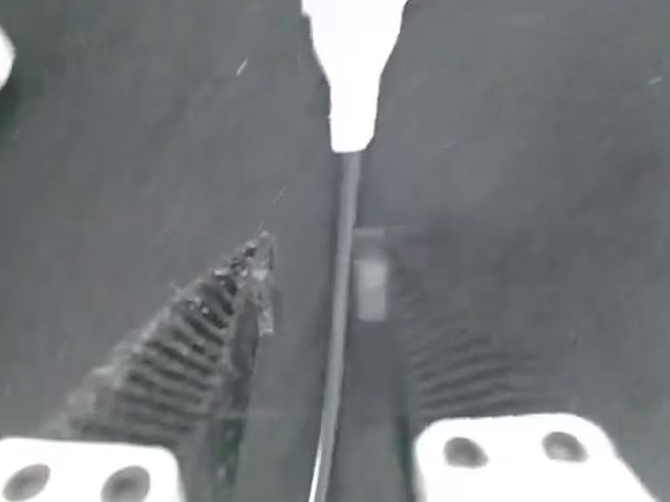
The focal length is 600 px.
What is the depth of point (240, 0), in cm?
15.0
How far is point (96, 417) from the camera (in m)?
0.080
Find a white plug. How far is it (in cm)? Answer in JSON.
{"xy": [356, 15], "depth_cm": 14.6}
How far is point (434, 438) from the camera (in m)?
0.076
